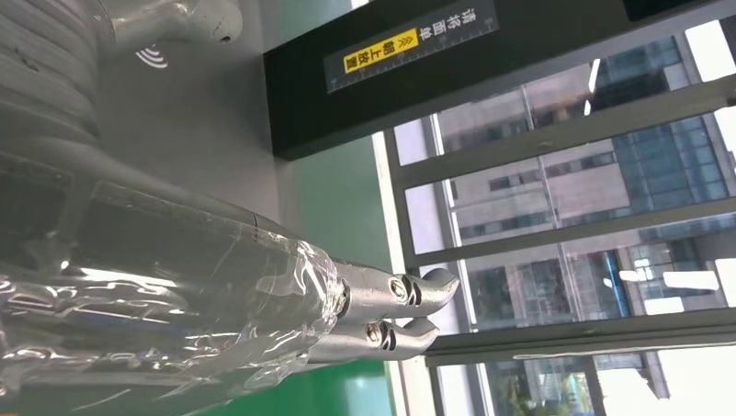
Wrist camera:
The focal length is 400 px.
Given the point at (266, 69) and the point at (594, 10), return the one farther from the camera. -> The point at (266, 69)
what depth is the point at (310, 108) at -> 47.2 cm
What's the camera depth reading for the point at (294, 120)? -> 48.2 cm
